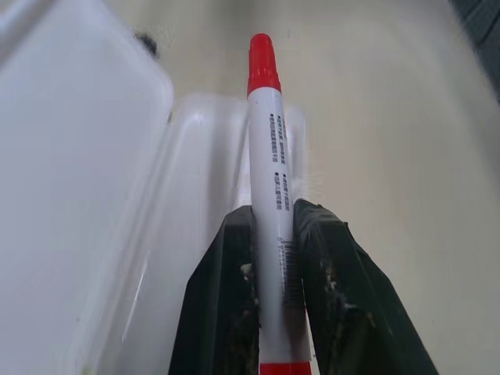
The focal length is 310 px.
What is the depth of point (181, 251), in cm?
17.6
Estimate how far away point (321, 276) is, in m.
0.067
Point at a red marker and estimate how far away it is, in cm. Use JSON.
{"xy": [285, 355], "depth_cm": 7.3}
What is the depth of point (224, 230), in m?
0.077
